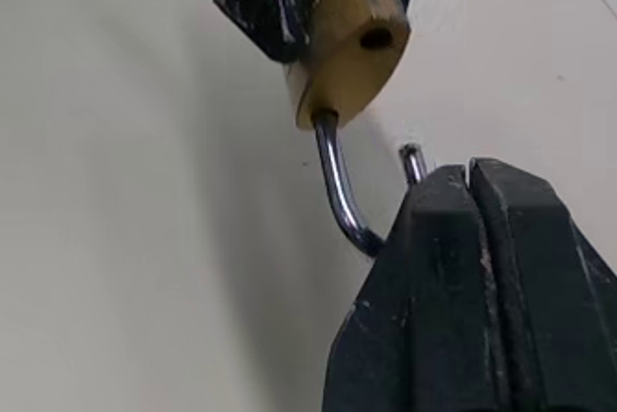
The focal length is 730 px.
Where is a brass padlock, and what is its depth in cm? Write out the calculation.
Position in the image: (357, 10)
Edge pixels: (310, 18), (406, 39)
Span in pixels = √((406 − 310)² + (39 − 18)²) = 98 px
Actual span ≈ 1.4 cm
Distance = focal length × actual span ÷ span in pixels = 730 × 1.4 ÷ 98 = 10.4 cm
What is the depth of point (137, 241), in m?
0.237
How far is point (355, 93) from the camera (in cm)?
10.9
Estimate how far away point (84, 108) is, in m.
0.267
